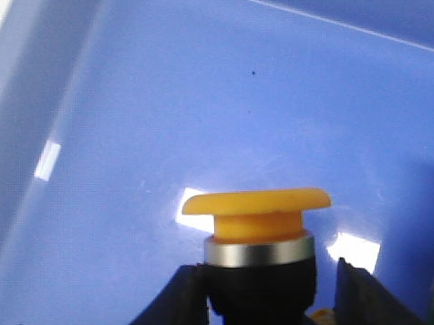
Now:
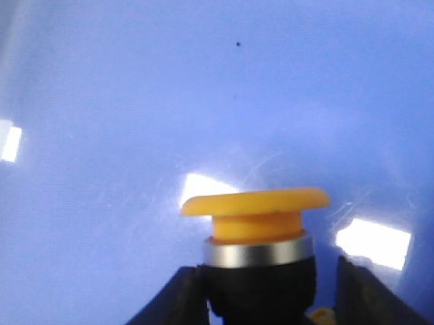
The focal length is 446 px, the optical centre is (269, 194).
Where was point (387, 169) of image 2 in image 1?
[363, 169]
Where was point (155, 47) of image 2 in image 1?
[189, 72]
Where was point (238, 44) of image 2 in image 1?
[253, 72]
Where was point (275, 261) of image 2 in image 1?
moved
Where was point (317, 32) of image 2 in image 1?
[313, 64]
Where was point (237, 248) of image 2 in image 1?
moved
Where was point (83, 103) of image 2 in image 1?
[132, 112]
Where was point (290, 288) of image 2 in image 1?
moved
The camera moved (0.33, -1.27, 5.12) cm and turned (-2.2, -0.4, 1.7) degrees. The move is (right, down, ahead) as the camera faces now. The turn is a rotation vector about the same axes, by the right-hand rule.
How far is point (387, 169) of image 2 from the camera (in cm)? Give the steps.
Same point in image 1: (363, 169)
Lens distortion: small
With the camera's turn undone = (363, 169) rotated by (2.2, 0.4, -1.7) degrees = (366, 149)
Parallax in x = 366 - 387 = -21 px
Pixels from centre = 366 - 269 = 97 px
Depth = (focal length · move right - pixels from centre · move ahead) / parallax = (446 · 0.33 - 97 · 5.12) / (-21) = (147.18 - 496.64) / (-21) = -349.46 / (-21) = 16.6 cm
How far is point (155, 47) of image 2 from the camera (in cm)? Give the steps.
Same point in image 1: (189, 72)
Lens distortion: small
With the camera's turn undone = (189, 72) rotated by (2.2, 0.4, -1.7) degrees = (187, 56)
Parallax in x = 187 - 155 = 32 px
Pixels from centre = 187 - 269 = -82 px
Depth = (focal length · move right - pixels from centre · move ahead) / parallax = (446 · 0.33 - (-82) · 5.12) / 32 = (147.18 - (-419.84)) / 32 = 567.02 / 32 = 17.7 cm
